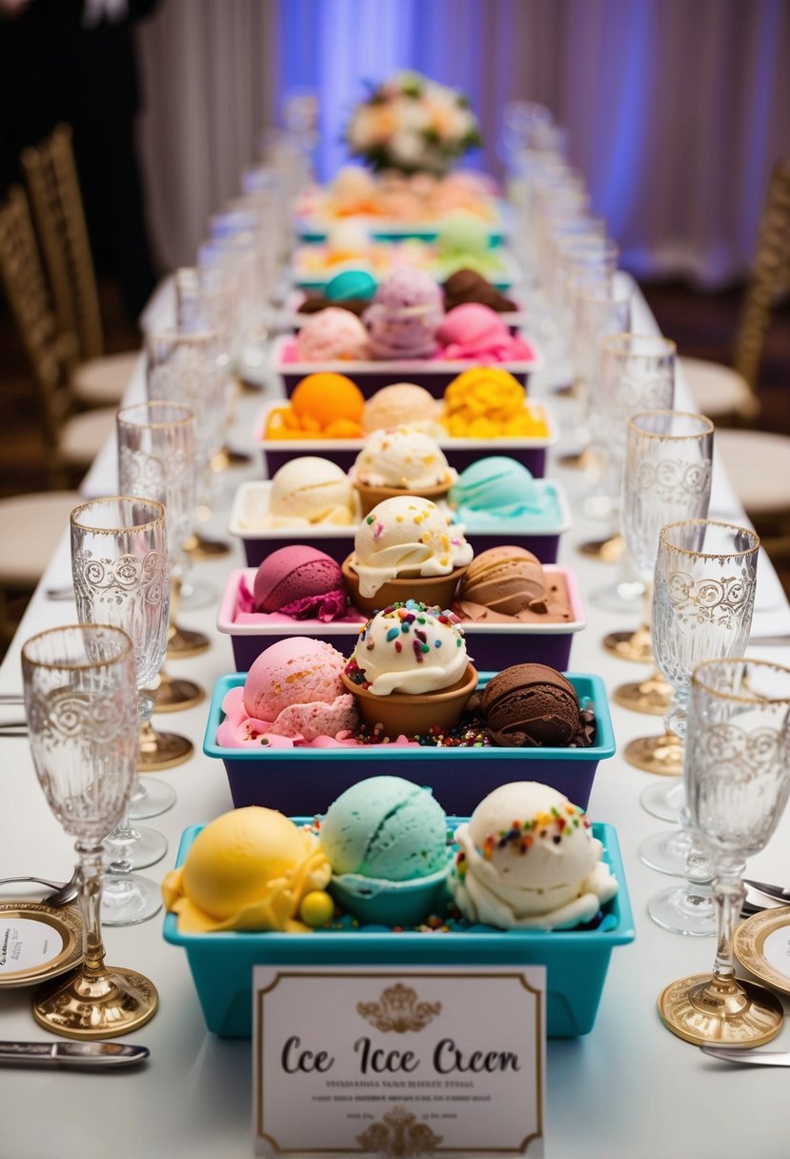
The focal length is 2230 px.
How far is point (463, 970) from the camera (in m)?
1.050
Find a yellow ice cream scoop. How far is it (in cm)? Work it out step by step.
Location: (246, 874)
Opposite edges: (165, 901), (320, 849)
Apparent size = sqrt((320 - 165)**2 + (901 - 849)**2) = 163 px
True size ~ 8.0 cm
Depth = focal length * true size / apparent size = 2230 * 8.0 / 163 = 109.4 cm
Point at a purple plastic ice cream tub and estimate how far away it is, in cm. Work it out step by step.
Location: (418, 766)
Opposite edges: (210, 756), (613, 752)
Apparent size = sqrt((613 - 210)**2 + (756 - 752)**2) = 403 px
True size ~ 22.2 cm
Depth = focal length * true size / apparent size = 2230 * 22.2 / 403 = 122.8 cm
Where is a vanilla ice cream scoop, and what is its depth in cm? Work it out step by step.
Location: (530, 862)
Opposite edges: (455, 835), (617, 891)
Apparent size = sqrt((617 - 455)**2 + (891 - 835)**2) = 171 px
True size ~ 8.3 cm
Depth = focal length * true size / apparent size = 2230 * 8.3 / 171 = 108.2 cm
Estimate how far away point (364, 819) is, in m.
1.099
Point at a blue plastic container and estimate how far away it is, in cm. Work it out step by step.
Location: (412, 950)
Opposite edges: (189, 961), (634, 937)
Apparent size = sqrt((634 - 189)**2 + (961 - 937)**2) = 446 px
True size ~ 21.7 cm
Depth = focal length * true size / apparent size = 2230 * 21.7 / 446 = 108.5 cm
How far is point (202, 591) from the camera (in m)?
1.695
